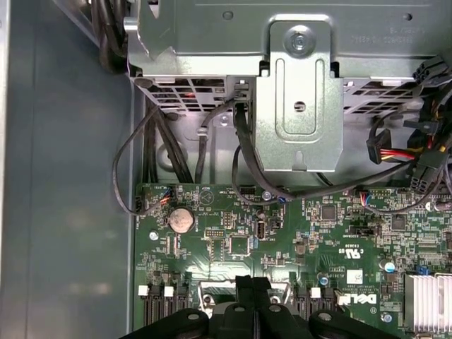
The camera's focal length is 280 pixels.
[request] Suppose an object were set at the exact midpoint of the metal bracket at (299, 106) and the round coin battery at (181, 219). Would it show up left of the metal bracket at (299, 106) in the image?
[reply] yes
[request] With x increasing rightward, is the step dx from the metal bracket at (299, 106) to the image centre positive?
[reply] no
